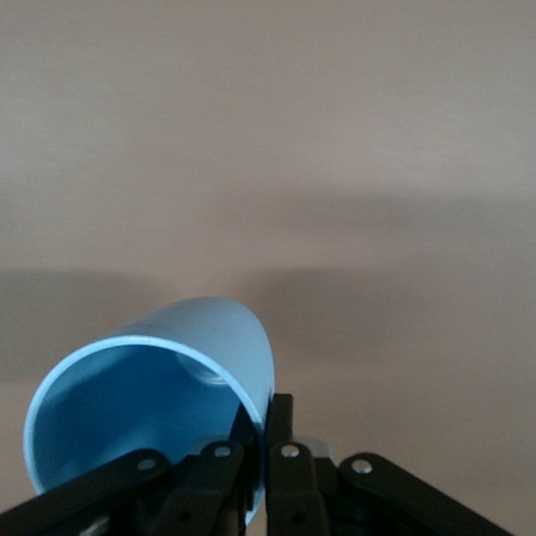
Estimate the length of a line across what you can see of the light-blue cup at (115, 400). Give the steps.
Actual size ~ 8.7 cm
Edge pixels: (24, 428), (270, 354)
Size in pixels = sqrt((270 - 24)**2 + (428 - 354)**2) = 257 px
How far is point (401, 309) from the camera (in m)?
0.36
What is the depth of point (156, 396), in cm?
19.7
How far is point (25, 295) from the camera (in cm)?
29.9
